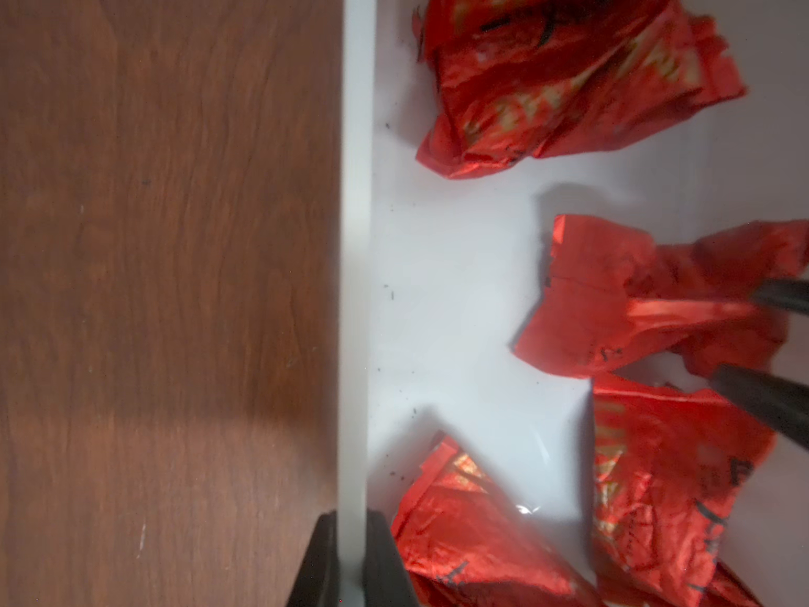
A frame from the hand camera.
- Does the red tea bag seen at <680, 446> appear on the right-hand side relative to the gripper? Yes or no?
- yes
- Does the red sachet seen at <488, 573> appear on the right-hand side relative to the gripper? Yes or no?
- yes
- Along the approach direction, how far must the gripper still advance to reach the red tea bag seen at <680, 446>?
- 39 mm
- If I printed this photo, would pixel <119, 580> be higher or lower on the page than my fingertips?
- lower
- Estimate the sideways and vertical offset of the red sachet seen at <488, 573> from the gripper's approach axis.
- right: 49 mm / down: 50 mm
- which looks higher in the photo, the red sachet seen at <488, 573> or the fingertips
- the fingertips
